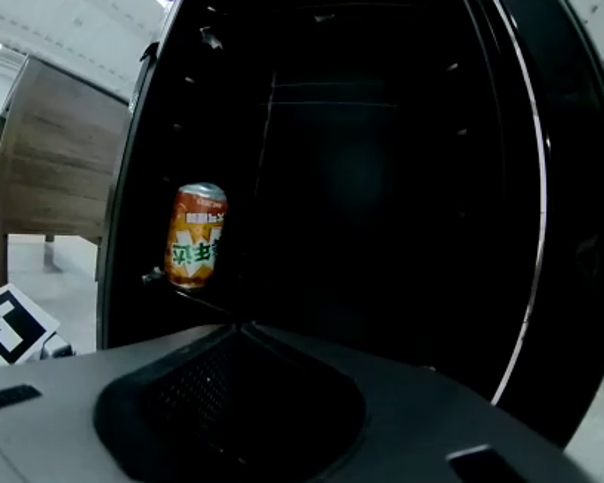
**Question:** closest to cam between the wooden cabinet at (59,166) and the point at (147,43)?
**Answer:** wooden cabinet at (59,166)

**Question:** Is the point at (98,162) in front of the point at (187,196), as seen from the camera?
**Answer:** No

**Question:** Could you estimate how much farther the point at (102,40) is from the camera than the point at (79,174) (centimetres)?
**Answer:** 116.3

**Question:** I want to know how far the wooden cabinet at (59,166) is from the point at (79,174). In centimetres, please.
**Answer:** 7.0

